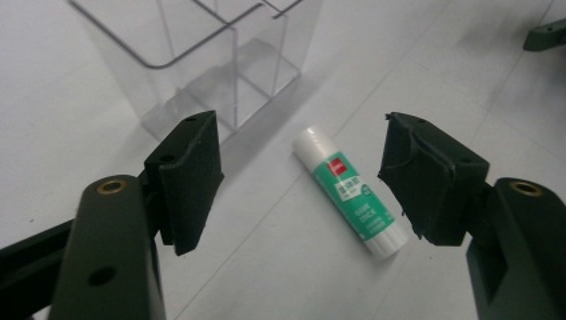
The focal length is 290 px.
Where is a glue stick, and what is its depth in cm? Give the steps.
Location: (362, 210)
Edge pixels: (301, 133), (395, 251)
Span in the image = √((395 − 301)² + (251 − 133)²) = 151 px
Actual span ≈ 9.6 cm
Depth = focal length × actual span / span in the image = 290 × 9.6 / 151 = 18.4 cm
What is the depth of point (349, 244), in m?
0.194
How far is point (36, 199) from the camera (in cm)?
18.0
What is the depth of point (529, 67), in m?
0.300
